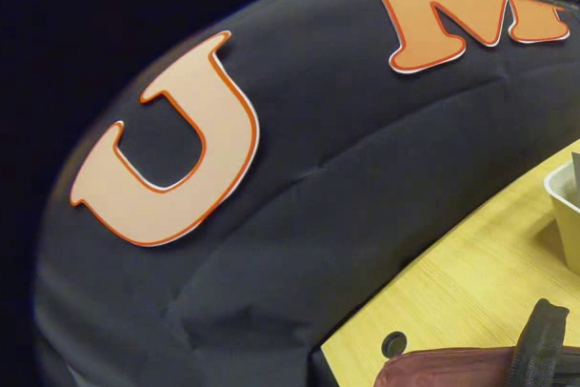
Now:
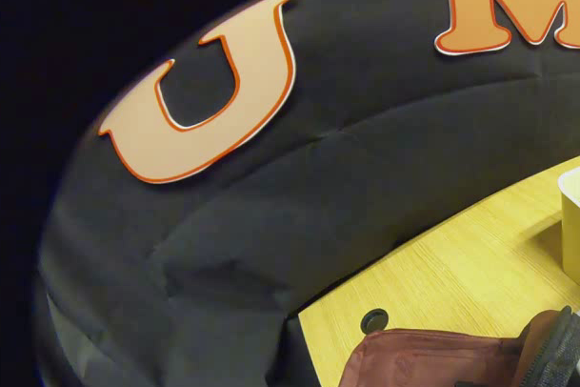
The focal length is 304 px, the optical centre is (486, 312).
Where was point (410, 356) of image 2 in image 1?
[429, 376]
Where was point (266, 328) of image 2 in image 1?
[292, 365]
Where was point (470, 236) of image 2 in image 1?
[471, 247]
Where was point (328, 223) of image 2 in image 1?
[330, 257]
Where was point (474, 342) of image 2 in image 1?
[487, 354]
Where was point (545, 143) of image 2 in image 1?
[527, 142]
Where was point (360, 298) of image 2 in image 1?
[377, 324]
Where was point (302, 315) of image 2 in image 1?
[324, 347]
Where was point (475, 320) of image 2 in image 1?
[489, 330]
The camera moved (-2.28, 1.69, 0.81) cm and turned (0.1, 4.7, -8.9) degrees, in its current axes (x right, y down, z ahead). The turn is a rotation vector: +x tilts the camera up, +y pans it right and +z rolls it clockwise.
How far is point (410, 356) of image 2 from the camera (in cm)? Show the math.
Same point in image 1: (429, 376)
Lens distortion: too large to triangulate
Depth by eye ~ 36.3 cm
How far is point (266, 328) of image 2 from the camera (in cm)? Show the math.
Same point in image 1: (292, 365)
Lens distortion: too large to triangulate
Depth by eye ~ 46.7 cm
